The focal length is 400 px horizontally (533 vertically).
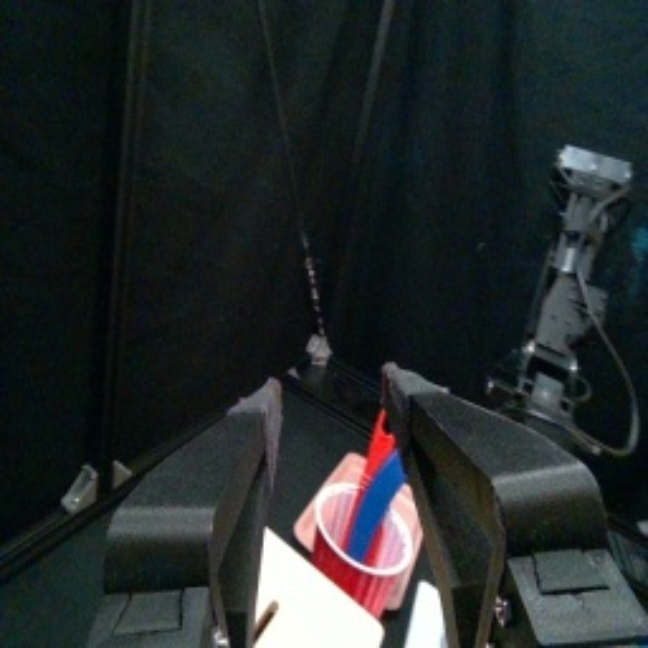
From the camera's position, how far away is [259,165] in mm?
685

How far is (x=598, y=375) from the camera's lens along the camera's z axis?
82.9 cm

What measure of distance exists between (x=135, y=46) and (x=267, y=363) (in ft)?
1.773

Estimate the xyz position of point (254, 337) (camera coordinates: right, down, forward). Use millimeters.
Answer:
(-147, 13, 807)

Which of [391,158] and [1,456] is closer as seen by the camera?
[1,456]

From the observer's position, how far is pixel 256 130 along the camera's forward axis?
0.657m

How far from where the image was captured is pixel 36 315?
0.435 meters

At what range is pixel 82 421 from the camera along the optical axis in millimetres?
517

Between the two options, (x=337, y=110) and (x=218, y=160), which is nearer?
(x=218, y=160)

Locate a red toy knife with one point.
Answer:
(375, 497)

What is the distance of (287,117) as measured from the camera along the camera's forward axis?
0.708 m

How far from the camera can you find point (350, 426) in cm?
84.6

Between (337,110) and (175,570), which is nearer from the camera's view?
(175,570)

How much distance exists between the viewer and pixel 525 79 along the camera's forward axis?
83.7cm

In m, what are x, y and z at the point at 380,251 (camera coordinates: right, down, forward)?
(0.140, -0.150, 1.018)

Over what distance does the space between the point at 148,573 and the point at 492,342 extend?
0.956m

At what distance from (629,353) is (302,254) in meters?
0.704

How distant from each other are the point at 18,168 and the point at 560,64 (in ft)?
3.080
